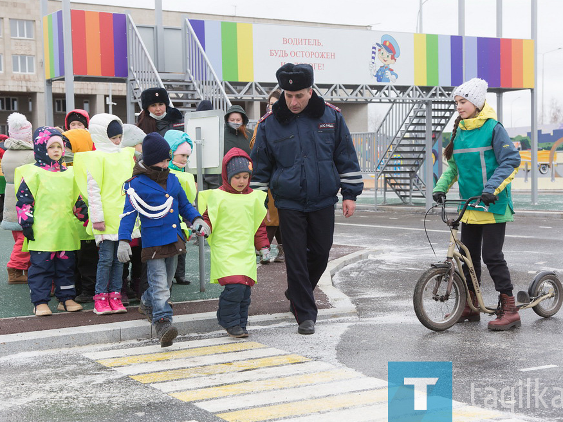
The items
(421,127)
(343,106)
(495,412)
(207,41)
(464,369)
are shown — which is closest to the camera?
(495,412)

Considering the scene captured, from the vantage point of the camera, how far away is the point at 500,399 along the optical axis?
432cm

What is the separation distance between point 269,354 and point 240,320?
75 centimetres

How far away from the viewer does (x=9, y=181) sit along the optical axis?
28.5 feet

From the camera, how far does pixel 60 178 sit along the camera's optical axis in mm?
6844

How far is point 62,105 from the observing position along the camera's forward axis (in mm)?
74235

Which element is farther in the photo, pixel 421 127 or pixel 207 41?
pixel 421 127

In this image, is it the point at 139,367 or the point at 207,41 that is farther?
the point at 207,41

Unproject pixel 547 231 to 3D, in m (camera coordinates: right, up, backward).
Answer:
(5.29, -0.40, -14.88)

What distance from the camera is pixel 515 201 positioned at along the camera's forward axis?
24728 millimetres

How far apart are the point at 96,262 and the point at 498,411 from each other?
181 inches

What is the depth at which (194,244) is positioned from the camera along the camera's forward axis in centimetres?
1231

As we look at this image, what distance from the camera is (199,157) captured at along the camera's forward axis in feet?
25.8

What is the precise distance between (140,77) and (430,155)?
379 inches

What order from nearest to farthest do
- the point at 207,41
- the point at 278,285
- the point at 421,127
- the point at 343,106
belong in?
the point at 278,285 < the point at 207,41 < the point at 421,127 < the point at 343,106

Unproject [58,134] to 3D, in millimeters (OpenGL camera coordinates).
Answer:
(-2004, 692, -6793)

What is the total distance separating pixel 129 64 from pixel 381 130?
31.6 feet

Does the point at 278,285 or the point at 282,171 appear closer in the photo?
the point at 282,171

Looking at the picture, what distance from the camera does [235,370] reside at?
5.13 meters

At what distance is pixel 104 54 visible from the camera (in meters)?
15.9

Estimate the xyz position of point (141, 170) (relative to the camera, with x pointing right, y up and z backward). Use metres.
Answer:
(-1.11, 0.32, -5.99)

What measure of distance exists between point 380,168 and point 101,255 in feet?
55.8

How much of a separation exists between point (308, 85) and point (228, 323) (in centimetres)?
204
